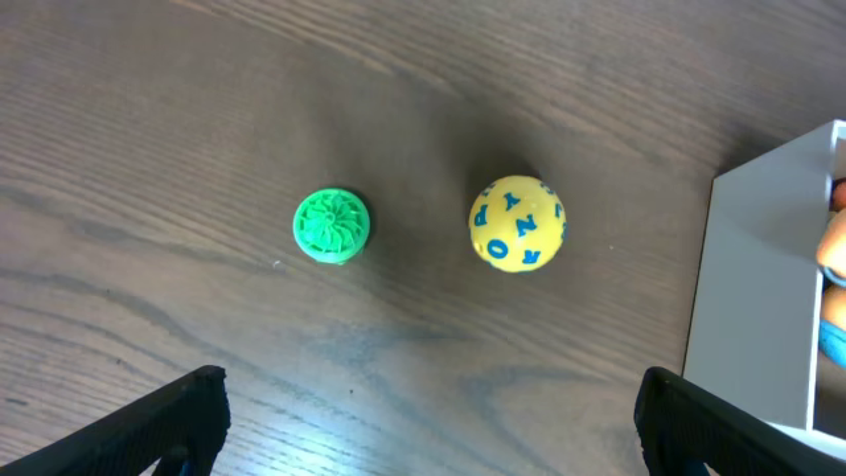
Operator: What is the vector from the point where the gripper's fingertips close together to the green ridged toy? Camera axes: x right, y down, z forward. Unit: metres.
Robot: [-0.064, -0.048, 0.197]
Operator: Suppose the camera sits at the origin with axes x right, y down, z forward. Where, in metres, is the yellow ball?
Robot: [0.057, -0.012, 0.265]
